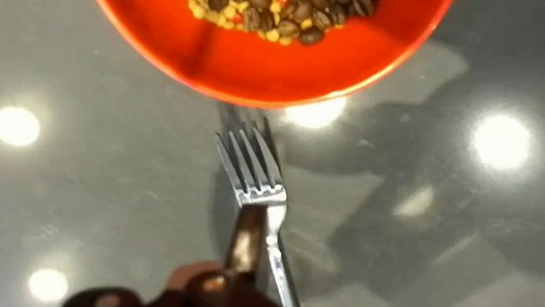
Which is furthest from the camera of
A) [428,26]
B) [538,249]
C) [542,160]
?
[538,249]

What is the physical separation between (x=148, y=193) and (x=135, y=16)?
0.365ft

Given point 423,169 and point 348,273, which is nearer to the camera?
point 423,169

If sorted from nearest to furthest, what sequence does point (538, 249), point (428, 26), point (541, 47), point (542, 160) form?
point (428, 26)
point (541, 47)
point (542, 160)
point (538, 249)

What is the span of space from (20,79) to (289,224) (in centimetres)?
14.9

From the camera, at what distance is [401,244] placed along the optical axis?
32.7cm

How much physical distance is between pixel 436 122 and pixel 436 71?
2.6 centimetres

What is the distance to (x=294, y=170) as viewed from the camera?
0.308 m

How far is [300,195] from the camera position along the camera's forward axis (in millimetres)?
315

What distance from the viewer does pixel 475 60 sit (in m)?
0.279

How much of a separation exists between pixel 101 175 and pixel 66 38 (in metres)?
0.071

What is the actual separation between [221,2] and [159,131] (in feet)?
0.256

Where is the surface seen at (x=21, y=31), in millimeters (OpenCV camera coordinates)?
(-112, -55, 281)

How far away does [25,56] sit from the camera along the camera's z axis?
286 mm

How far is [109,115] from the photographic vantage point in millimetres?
298

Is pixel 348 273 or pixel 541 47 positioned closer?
pixel 541 47

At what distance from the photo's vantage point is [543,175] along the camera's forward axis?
0.305 metres

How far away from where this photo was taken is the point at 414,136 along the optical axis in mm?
297

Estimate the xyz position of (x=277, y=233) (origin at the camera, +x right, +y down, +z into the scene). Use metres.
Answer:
(0.003, 0.043, 0.326)

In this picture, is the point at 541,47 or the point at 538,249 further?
the point at 538,249

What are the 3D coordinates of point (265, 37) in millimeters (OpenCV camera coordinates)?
(-3, -50, 262)

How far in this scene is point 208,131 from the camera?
0.300 m
